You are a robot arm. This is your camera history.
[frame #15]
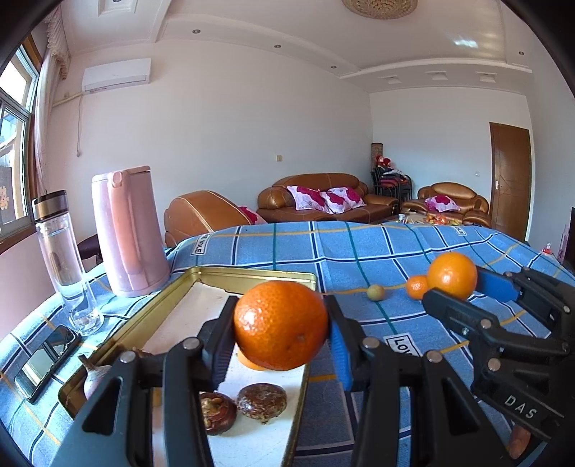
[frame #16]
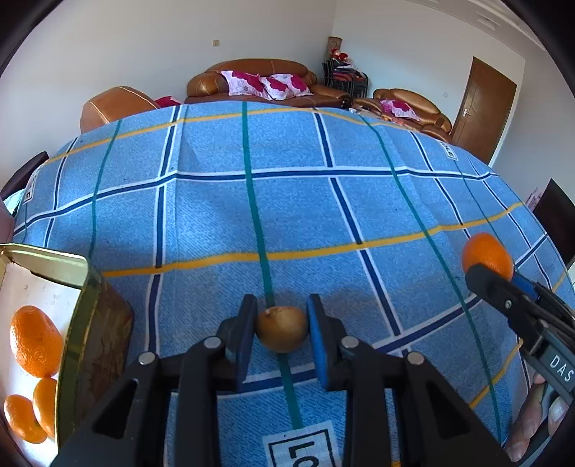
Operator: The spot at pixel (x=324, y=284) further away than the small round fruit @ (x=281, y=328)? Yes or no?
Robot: Yes
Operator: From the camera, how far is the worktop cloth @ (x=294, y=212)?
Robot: Approximately 0.18 m.
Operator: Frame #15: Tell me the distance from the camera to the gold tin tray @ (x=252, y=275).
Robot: Roughly 0.31 m from the viewpoint.
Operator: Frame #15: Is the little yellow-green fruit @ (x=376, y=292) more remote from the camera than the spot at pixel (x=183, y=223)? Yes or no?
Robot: No
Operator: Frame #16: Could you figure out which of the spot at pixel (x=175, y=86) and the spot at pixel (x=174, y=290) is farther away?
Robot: The spot at pixel (x=175, y=86) is more distant.
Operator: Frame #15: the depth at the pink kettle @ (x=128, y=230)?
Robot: Its depth is about 0.26 m.
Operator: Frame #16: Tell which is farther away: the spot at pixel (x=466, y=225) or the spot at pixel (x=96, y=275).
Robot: The spot at pixel (x=466, y=225) is the more distant one.
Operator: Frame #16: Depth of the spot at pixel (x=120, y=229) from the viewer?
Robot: It's about 0.15 m away.
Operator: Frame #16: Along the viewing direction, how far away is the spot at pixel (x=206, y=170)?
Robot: Maybe 0.18 m.
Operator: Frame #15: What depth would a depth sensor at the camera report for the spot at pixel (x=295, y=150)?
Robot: Maybe 2.95 m.
